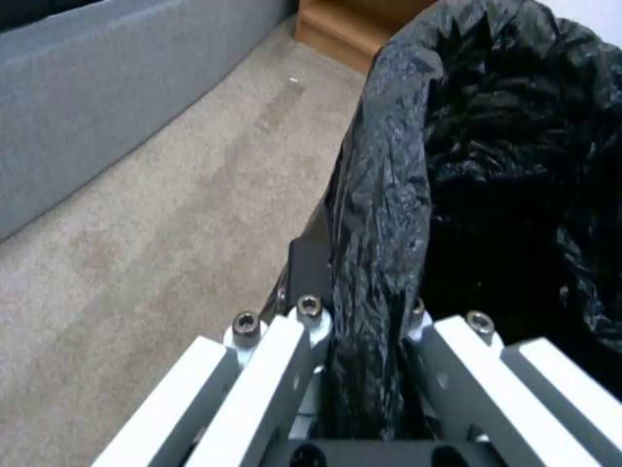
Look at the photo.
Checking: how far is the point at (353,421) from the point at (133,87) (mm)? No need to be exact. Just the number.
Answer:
579
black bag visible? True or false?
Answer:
true
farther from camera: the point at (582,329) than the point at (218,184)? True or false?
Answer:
false
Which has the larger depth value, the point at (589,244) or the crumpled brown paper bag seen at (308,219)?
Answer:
not in this picture
